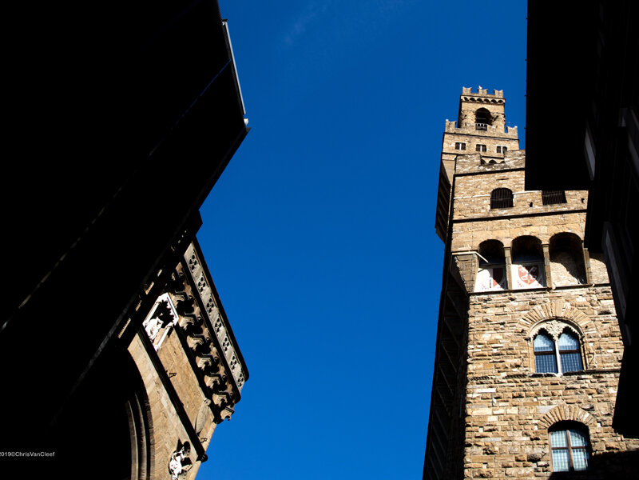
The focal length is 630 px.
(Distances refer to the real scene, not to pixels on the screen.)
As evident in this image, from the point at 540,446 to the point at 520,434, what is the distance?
572 millimetres

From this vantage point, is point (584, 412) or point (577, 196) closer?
point (584, 412)

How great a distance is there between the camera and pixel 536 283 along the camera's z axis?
18.9 m

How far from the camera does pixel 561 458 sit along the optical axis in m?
13.8

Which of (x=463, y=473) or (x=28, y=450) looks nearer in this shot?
(x=28, y=450)

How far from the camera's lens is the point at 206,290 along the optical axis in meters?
12.6

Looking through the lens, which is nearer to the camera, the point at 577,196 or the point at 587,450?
the point at 587,450

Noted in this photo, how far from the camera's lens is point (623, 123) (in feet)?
26.2

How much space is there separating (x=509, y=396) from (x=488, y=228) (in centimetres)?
712

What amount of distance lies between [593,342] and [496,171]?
9.28 metres

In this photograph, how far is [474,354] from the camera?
1707 centimetres

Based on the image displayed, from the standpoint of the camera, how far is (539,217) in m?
20.8

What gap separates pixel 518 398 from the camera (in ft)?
51.1

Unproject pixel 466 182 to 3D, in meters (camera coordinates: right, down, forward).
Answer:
(5.57, -2.17, 23.94)

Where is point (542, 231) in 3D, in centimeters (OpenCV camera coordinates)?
(717, -27, 2025)

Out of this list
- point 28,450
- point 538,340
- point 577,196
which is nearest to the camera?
point 28,450

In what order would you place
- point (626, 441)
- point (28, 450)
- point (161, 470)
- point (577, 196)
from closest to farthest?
point (28, 450) < point (161, 470) < point (626, 441) < point (577, 196)

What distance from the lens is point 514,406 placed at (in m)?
15.4

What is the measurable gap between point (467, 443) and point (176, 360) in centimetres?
737

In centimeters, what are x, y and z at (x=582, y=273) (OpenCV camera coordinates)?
(779, 98, 1864)

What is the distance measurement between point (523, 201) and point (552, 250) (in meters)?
2.61

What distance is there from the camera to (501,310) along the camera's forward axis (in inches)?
716

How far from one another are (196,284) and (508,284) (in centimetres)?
1066
